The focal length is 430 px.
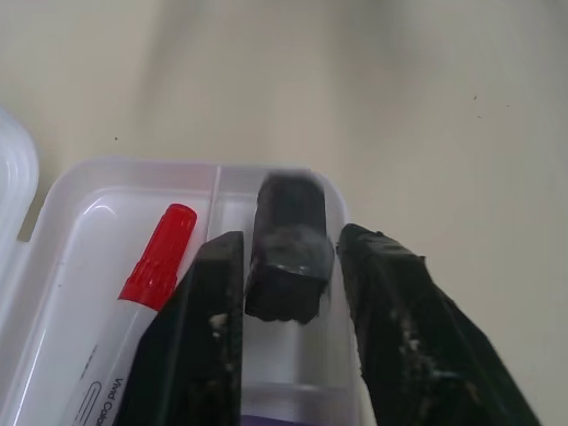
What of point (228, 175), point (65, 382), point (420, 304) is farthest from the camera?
point (228, 175)

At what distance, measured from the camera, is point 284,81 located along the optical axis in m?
0.17

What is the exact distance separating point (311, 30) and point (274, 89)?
38 mm

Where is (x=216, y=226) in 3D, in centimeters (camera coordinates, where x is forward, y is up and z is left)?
(13.4, -0.4, 2.1)

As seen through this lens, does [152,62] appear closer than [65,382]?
No

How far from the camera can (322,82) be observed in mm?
170

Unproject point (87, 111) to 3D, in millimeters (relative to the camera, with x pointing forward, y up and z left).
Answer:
(159, 38, 74)

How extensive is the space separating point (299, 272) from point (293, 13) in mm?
141

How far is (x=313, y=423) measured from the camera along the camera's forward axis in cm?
10.8

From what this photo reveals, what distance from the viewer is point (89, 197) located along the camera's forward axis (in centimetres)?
14.0

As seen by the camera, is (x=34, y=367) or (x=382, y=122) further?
(x=382, y=122)

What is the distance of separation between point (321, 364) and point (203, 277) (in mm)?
53

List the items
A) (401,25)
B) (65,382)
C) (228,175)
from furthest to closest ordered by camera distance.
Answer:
(401,25), (228,175), (65,382)

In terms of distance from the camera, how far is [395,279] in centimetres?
7.6

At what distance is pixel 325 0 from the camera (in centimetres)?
19.5

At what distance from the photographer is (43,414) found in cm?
10.7

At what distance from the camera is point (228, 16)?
0.19 m

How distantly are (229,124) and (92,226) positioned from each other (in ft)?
0.20

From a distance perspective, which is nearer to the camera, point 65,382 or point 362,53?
point 65,382

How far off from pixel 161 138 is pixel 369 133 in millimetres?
74

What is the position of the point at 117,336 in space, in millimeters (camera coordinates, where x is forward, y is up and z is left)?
(110, -32, 43)

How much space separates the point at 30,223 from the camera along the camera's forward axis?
136 millimetres

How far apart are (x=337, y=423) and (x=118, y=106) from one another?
5.15 inches
